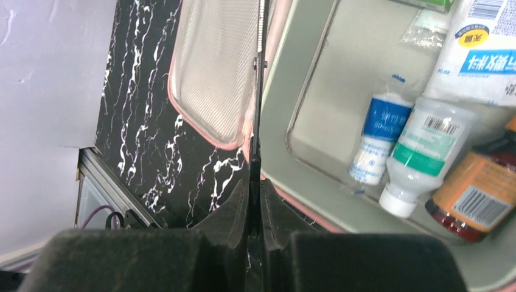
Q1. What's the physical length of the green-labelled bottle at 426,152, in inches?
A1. approximately 4.1 in

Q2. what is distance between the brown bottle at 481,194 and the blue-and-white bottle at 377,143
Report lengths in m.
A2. approximately 0.080 m

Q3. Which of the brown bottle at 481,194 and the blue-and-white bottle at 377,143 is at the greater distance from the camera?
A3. the blue-and-white bottle

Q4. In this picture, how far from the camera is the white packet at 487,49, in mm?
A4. approximately 190 mm

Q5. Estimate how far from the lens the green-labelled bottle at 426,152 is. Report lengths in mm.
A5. approximately 203 mm

